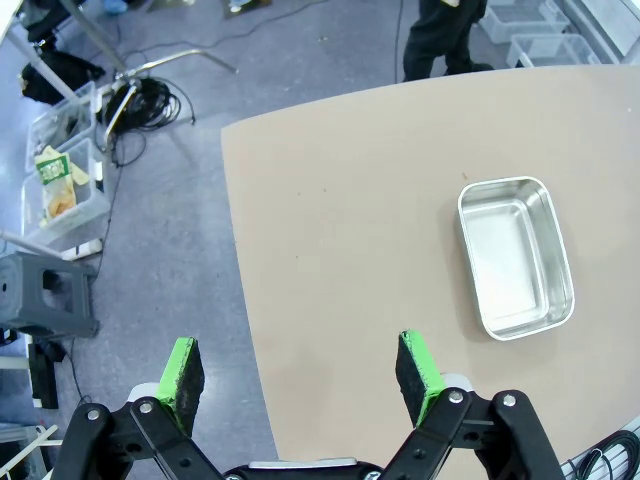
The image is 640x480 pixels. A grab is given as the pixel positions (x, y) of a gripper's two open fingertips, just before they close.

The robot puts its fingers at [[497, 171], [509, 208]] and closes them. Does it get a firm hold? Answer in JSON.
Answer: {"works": true}

